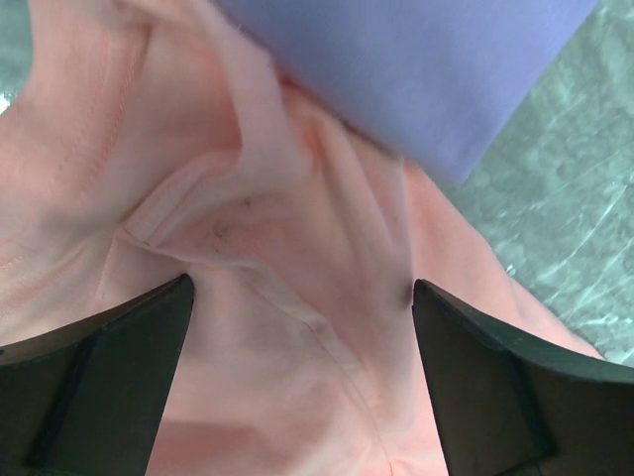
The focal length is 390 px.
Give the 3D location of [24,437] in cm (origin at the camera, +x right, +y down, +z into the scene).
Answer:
(-5.1, 3.5, 6.7)

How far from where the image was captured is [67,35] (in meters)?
0.11

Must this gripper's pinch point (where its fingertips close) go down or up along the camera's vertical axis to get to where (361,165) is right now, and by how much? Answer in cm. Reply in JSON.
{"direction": "up", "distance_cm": 4.7}

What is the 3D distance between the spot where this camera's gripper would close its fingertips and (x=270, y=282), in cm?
1.8

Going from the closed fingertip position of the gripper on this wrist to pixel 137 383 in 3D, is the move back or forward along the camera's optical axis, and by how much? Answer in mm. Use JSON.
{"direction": "back", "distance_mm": 43}

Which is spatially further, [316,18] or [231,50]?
[231,50]

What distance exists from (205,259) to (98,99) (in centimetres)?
6.4

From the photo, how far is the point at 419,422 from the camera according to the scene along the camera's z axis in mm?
199

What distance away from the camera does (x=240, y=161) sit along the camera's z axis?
0.13 m

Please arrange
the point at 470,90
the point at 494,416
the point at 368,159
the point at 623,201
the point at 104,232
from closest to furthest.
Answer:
the point at 494,416
the point at 470,90
the point at 104,232
the point at 368,159
the point at 623,201

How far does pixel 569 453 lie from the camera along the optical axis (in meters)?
0.06

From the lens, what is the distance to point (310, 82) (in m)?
0.10

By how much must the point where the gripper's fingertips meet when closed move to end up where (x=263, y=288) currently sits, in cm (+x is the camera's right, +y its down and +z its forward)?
(-1.6, 0.2, 1.3)

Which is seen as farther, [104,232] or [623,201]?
[623,201]

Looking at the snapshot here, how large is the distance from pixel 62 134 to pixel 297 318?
11.3 centimetres

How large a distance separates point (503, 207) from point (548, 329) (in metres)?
0.09

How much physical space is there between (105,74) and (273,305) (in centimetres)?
10.4

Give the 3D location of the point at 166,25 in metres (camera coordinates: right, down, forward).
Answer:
(-0.043, -0.062, 0.110)

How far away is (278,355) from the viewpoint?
17.9 centimetres

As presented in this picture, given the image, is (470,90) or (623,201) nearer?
(470,90)

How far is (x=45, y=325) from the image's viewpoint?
0.13m

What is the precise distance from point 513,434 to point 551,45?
9.8cm

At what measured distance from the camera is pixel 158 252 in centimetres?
14.1

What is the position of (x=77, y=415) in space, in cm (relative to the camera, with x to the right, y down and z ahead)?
(-5.0, 3.7, 8.1)

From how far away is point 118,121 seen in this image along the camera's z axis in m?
0.12

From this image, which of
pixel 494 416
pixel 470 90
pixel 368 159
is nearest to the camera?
pixel 494 416

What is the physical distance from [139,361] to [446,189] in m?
0.14
